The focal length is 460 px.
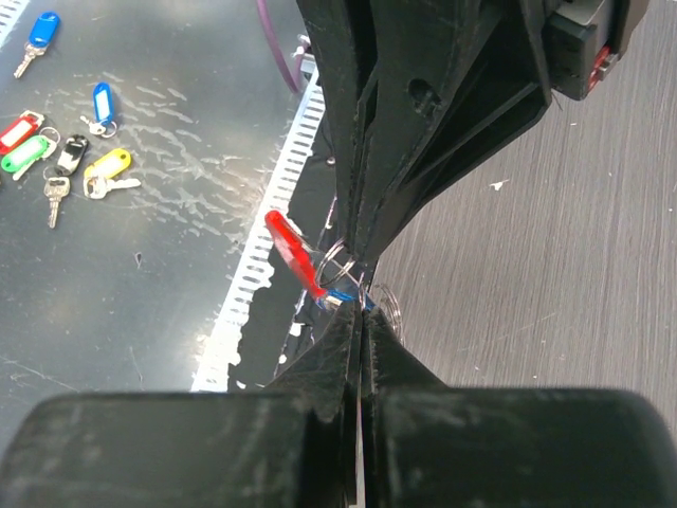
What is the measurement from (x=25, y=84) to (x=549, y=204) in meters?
0.572

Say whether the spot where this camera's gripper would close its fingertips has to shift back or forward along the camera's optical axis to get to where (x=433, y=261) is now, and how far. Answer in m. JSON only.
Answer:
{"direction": "forward", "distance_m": 0.300}

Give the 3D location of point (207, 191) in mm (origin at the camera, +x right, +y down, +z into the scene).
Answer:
(-131, -63, 473)

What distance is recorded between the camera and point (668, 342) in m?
0.421

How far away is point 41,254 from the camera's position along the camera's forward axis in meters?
0.455

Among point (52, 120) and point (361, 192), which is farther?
point (52, 120)

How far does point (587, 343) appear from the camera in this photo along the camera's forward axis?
0.422 m

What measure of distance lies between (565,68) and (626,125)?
47.8cm

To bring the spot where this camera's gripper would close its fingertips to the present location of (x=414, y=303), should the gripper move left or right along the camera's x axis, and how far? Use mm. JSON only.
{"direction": "right", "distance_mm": 66}

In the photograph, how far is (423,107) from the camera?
9.7cm

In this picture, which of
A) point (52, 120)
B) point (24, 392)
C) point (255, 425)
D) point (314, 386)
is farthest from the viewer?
point (52, 120)

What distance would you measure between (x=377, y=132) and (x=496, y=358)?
14.19 inches

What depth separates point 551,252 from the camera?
450 millimetres

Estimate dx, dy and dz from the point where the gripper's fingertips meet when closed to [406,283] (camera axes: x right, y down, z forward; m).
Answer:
(0.059, 0.008, 0.294)

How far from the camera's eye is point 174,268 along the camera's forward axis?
449 millimetres

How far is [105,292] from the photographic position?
443 millimetres

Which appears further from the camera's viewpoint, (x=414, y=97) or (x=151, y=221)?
(x=151, y=221)

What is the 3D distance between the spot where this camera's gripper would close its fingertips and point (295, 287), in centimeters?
29.8

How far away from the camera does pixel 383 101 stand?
0.104 m

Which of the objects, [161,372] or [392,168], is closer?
[392,168]

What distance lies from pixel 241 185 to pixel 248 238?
5.8cm

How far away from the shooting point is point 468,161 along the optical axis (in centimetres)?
14.8

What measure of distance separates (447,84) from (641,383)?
447 millimetres

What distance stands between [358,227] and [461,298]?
31.8cm

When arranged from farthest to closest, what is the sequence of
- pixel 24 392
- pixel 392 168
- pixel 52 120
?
pixel 52 120
pixel 24 392
pixel 392 168

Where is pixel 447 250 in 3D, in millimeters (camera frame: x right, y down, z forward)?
(110, -4, 452)

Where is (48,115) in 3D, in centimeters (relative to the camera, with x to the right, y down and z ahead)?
(-30.3, -14.5, 50.0)
